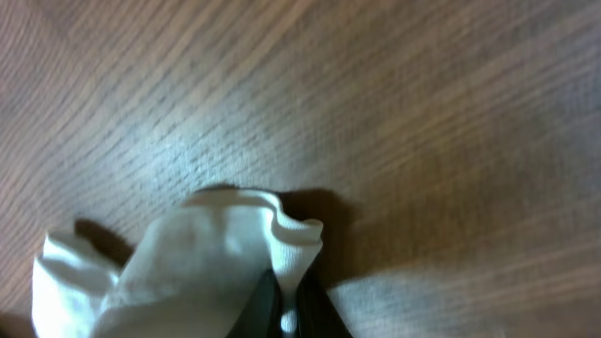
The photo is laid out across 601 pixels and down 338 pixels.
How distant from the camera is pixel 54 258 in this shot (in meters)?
0.114

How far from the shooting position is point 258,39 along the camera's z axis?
3.07 inches

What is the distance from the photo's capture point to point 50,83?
10.4cm

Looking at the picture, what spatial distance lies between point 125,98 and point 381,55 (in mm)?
75

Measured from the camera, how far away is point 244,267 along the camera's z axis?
8.8cm

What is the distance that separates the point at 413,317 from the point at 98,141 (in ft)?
0.369

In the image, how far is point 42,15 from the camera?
9.5 centimetres

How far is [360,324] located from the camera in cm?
10.0

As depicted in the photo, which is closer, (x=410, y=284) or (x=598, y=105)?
(x=598, y=105)

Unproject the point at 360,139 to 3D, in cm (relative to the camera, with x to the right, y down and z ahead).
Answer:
(1.5, -0.7, 7.9)

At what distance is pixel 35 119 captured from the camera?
11.2 cm

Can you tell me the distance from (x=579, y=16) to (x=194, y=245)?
0.096 meters

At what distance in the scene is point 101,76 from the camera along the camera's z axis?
9.7 centimetres

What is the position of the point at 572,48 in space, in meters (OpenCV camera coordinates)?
(0.051, -0.022, 0.061)

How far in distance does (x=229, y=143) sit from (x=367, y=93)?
0.040 m

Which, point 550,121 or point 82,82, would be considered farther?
point 82,82

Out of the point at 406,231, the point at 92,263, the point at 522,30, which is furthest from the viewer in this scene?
the point at 92,263

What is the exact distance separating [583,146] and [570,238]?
0.069ft

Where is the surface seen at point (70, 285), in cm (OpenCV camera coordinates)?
(-7.7, 3.9, 10.8)

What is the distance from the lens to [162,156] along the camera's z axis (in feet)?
0.329

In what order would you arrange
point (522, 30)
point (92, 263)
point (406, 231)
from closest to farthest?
point (522, 30), point (406, 231), point (92, 263)

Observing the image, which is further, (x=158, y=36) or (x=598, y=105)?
(x=158, y=36)

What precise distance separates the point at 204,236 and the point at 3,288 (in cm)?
15.5
